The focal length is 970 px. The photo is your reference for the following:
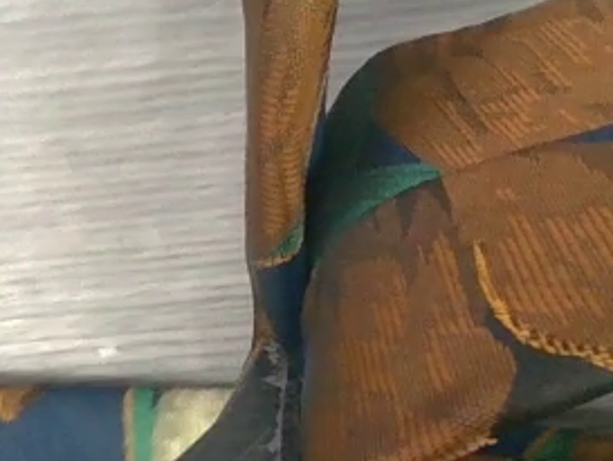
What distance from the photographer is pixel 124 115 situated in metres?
0.165

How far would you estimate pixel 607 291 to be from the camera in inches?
4.35

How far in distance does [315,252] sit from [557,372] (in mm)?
39

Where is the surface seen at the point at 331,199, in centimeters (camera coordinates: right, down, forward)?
(0.4, -0.4, 13.7)

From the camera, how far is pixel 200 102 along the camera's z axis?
16.3 cm

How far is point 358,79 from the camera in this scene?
0.156m

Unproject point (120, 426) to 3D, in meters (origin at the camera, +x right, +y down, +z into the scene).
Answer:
(-0.034, 0.036, 0.178)

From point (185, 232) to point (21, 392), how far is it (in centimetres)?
4.4

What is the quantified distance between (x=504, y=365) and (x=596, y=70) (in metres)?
0.059

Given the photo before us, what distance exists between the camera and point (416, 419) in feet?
0.328

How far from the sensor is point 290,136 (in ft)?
0.390

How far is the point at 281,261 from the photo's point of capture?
12.4 centimetres

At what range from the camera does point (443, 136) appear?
14.1cm

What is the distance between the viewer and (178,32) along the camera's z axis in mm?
160

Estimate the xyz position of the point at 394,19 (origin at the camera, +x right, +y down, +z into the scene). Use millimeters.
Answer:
(14, -34, 158)
